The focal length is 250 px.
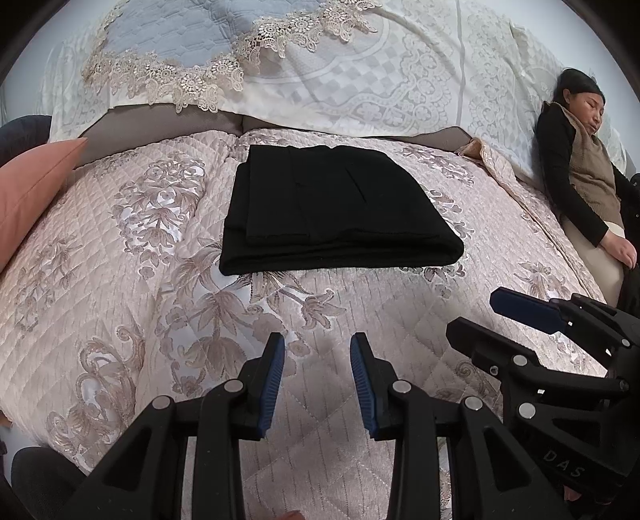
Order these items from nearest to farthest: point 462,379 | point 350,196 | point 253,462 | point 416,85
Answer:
point 253,462
point 462,379
point 350,196
point 416,85

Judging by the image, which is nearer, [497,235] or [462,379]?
[462,379]

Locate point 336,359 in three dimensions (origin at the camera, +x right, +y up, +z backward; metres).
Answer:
(0.013, -0.054, -0.151)

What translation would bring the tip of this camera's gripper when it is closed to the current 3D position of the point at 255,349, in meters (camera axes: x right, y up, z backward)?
(-0.039, -0.013, -0.021)

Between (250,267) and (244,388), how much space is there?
0.125 metres

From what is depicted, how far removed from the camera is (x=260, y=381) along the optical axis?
0.269ft

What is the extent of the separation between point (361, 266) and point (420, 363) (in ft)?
0.304

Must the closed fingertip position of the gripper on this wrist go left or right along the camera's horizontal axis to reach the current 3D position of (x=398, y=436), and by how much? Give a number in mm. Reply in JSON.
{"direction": "right", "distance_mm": 27}

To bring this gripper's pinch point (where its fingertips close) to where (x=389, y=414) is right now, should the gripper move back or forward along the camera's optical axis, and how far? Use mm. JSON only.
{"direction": "back", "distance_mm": 62}

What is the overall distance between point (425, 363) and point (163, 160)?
0.485m

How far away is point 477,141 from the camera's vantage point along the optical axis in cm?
41.9

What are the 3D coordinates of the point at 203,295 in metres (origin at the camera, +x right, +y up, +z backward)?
(-0.089, -0.016, -0.179)

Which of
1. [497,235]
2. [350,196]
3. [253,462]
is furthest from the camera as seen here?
[497,235]

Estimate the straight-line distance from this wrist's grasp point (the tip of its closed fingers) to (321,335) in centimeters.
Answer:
3.1

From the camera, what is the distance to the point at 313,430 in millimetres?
120

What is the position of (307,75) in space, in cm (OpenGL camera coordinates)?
(-1.7, 39.0, -36.2)

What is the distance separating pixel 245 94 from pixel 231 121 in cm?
7.4

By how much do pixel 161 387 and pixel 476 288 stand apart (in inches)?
10.76

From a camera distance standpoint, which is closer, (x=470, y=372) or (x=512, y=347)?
(x=512, y=347)

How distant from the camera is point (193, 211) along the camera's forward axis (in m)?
0.280

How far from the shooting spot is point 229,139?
0.438m

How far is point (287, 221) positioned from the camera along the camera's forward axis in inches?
7.66

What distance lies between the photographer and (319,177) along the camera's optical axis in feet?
0.803

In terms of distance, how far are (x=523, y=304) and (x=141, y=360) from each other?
0.284 m

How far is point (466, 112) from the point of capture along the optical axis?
0.388 metres

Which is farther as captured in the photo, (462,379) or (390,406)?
(462,379)

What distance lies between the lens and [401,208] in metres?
0.214
